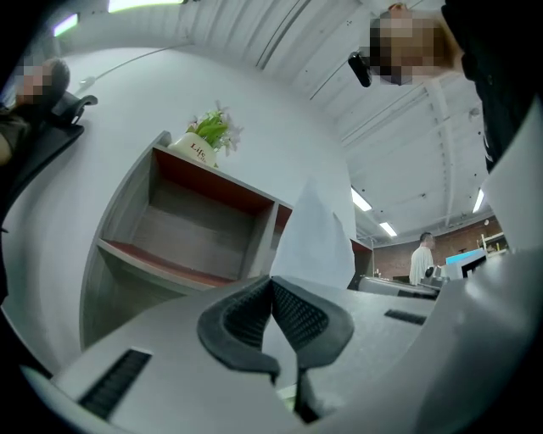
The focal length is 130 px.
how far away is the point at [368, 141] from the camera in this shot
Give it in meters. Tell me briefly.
The point at [368, 141] sits about 1.48 m away.

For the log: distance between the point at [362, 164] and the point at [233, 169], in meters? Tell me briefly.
Approximately 2.37 m.

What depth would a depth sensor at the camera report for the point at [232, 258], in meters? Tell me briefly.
That's 0.34 m.

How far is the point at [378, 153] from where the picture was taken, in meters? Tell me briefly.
Looks like 1.57 m.

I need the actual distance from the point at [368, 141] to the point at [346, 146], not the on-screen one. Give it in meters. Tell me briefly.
Roughly 0.35 m in a straight line.

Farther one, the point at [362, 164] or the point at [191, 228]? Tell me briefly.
Probably the point at [362, 164].

